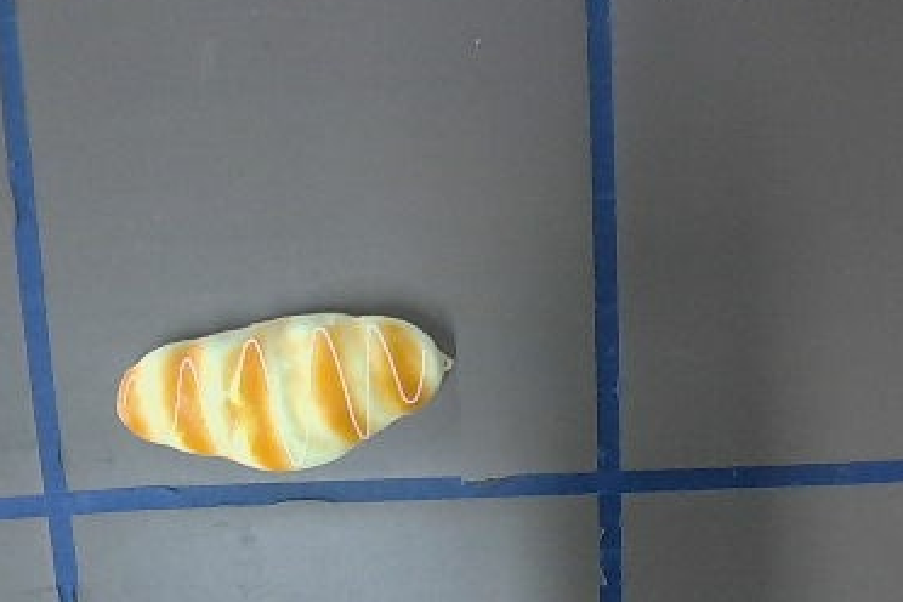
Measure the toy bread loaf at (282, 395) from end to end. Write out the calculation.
True size: about 13.5 cm
Opposite edges: (129, 430), (449, 359)
Apparent size = sqrt((449 - 129)^2 + (430 - 359)^2) = 328 px
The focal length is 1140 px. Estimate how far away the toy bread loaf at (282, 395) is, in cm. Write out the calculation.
Distance = focal length * true size / apparent size = 1140 * 13.5 / 328 = 46.9 cm
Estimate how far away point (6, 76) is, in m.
0.464
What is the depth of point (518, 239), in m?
0.474
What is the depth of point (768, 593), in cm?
50.1
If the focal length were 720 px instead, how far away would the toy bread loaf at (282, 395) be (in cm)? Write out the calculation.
Distance = focal length * true size / apparent size = 720 * 13.5 / 328 = 29.6 cm
